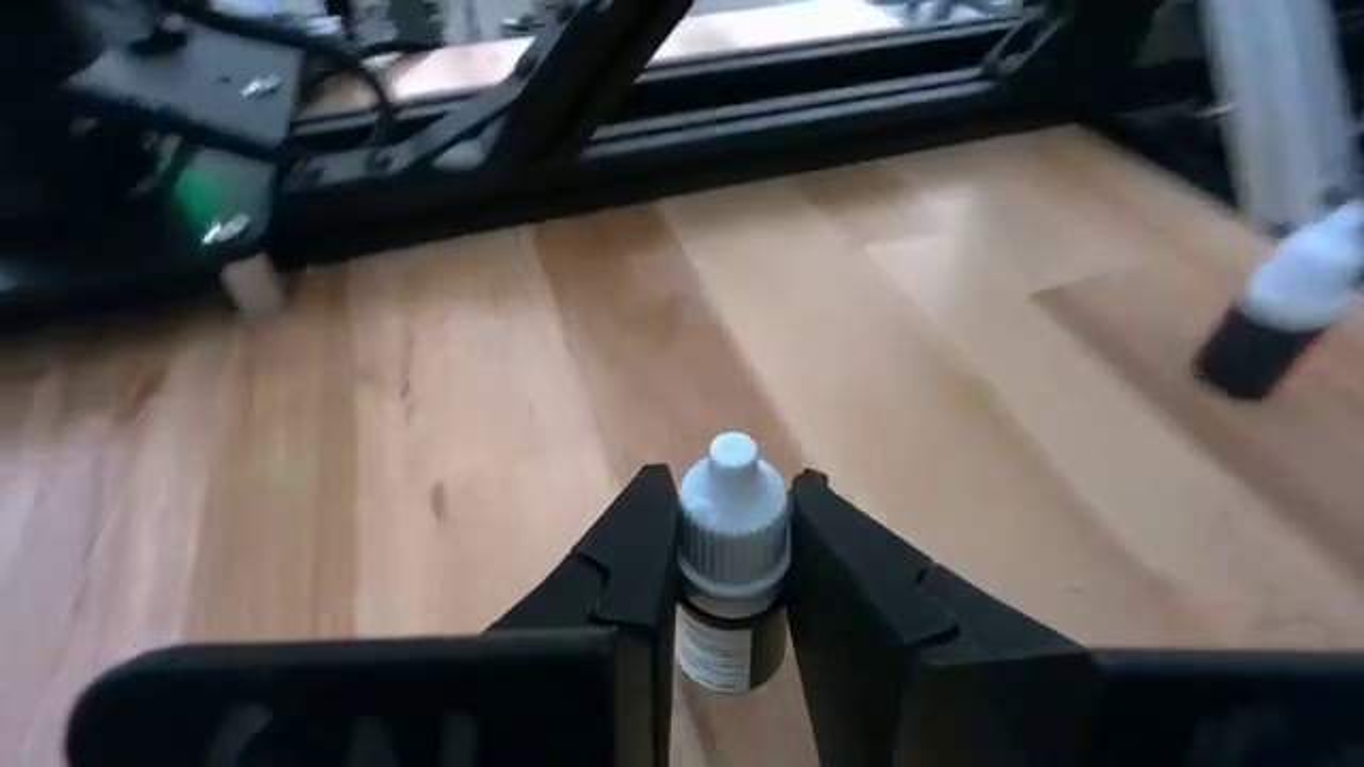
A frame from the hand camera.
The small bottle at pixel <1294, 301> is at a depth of 6.1 inches.
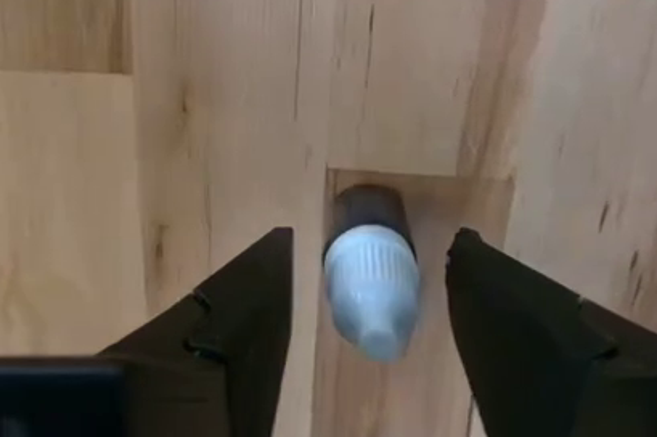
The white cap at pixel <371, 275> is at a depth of 3.5 inches.
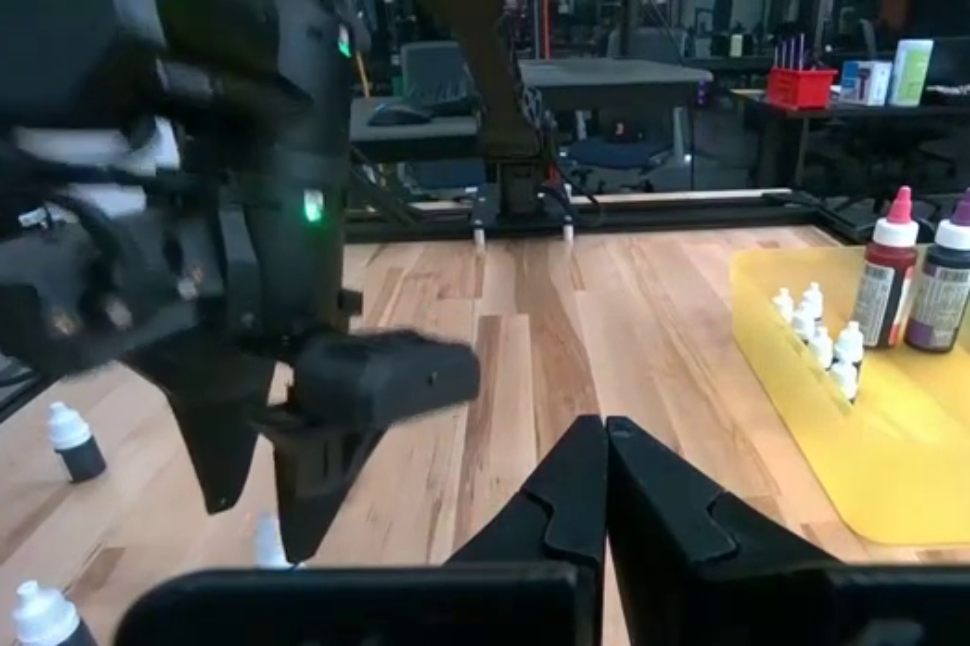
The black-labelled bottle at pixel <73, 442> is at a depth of 12.7 inches.
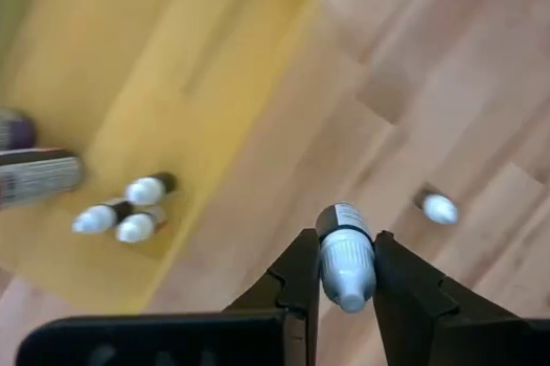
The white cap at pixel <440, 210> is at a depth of 8.9 inches.
